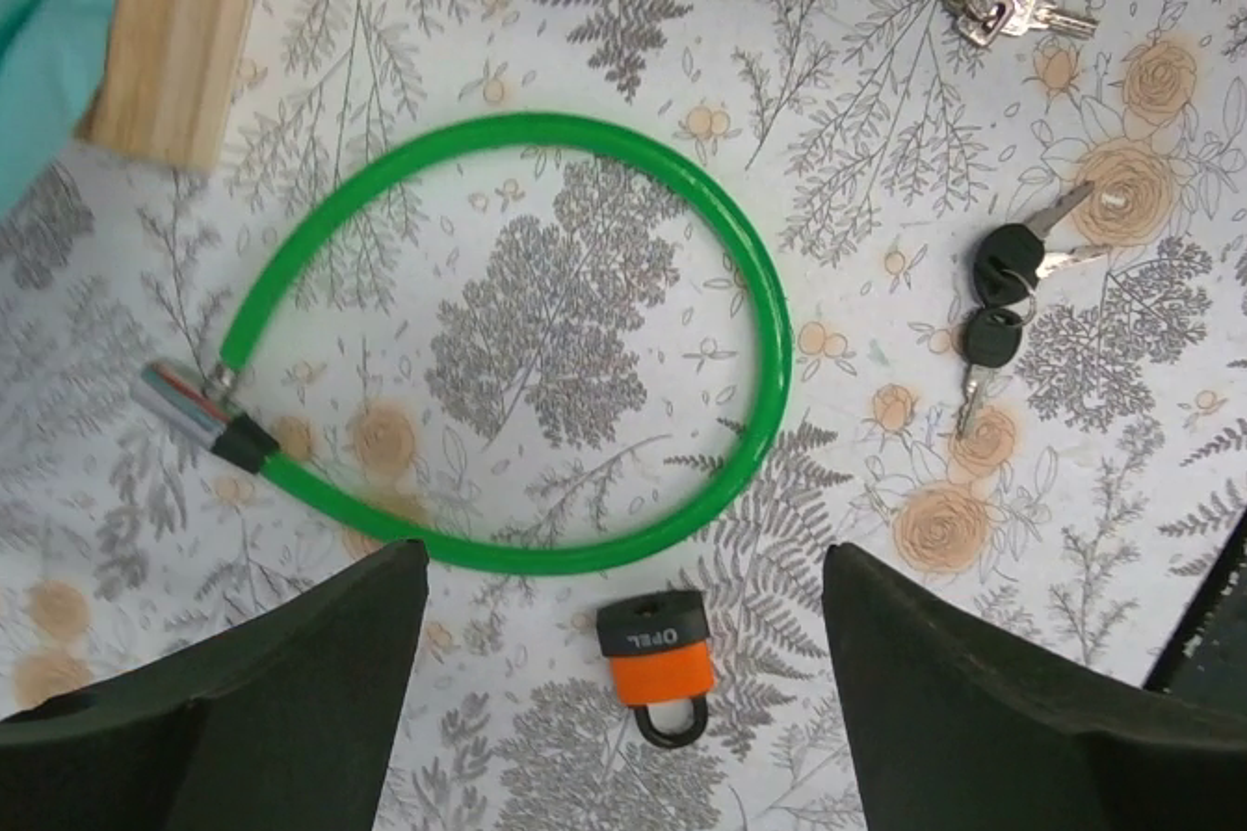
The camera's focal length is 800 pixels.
Relative to the key at pixel (995, 326), is steering to the right a move away from or toward it?
toward
To move the key at pixel (995, 326) away from the middle of the image, do I slide it left or right?
right
